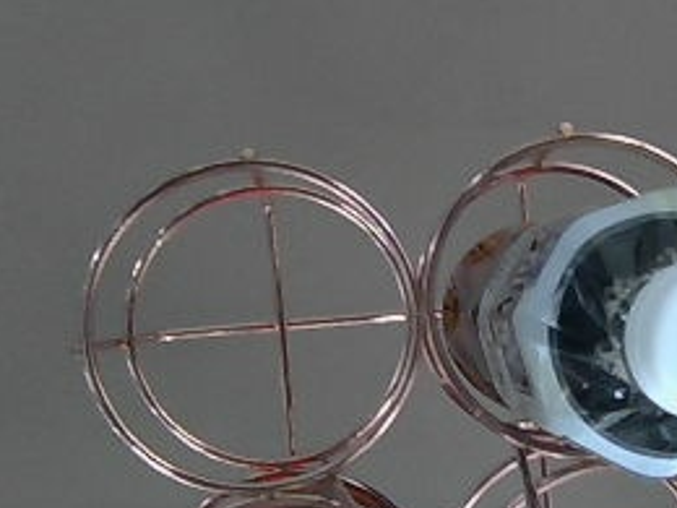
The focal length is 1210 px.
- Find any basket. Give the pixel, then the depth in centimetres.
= (277,326), 54.1 centimetres
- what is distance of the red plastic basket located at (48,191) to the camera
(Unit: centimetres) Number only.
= not in the image
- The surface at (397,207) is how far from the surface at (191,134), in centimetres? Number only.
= 9.7
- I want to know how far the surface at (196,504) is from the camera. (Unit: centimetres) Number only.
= 54.4
